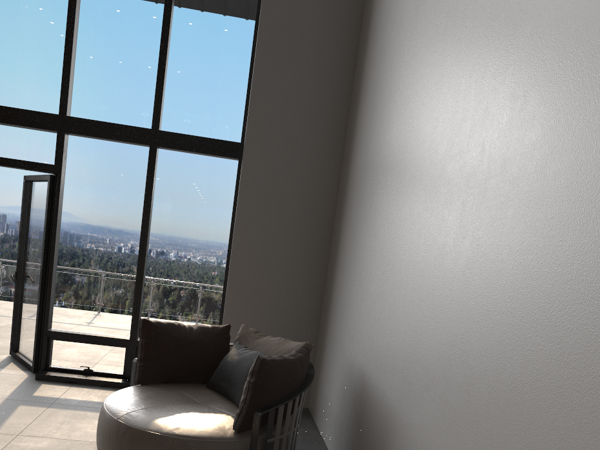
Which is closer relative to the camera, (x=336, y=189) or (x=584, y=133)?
(x=584, y=133)

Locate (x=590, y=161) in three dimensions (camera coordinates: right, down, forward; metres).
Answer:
(0.83, -0.18, 1.68)

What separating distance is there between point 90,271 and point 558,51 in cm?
472

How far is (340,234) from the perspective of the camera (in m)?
5.20

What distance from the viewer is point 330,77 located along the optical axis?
5.63 meters

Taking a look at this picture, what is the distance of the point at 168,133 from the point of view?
18.3 ft

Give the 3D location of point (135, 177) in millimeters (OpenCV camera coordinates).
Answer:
(-1608, -456, 5632)

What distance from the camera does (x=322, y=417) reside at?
4.74 meters

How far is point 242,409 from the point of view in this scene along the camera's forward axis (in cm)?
334

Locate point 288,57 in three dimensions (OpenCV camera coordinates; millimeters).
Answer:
(-115, -1542, 5583)

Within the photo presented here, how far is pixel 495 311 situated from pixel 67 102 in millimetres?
4707

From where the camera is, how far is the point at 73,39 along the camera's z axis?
5.52m

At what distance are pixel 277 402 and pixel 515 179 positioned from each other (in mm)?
2045

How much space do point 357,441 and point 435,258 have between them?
1513 millimetres

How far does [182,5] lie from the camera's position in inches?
226

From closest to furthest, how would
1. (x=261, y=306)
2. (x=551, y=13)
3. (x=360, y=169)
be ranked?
(x=551, y=13)
(x=360, y=169)
(x=261, y=306)

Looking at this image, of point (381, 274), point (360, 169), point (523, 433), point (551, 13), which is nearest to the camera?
point (523, 433)

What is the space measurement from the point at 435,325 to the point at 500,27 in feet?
4.19

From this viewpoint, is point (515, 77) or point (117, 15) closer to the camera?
point (515, 77)

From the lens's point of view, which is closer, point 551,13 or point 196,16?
point 551,13

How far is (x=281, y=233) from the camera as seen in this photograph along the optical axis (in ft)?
18.1

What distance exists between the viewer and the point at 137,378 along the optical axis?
4.11 meters

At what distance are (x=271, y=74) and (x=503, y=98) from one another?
352cm
